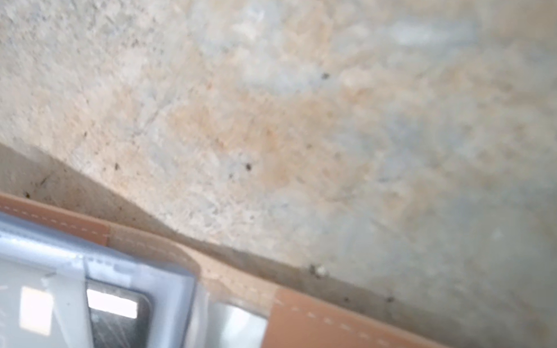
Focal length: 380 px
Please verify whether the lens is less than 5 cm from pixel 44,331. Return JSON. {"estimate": false}
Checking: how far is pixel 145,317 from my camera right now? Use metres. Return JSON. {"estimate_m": 0.079}
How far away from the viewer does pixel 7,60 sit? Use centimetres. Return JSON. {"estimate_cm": 10.0}
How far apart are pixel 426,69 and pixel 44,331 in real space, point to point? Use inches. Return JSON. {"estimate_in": 3.7}
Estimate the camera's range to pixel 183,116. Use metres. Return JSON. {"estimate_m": 0.087}
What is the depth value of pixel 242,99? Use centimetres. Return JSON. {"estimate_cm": 8.4}
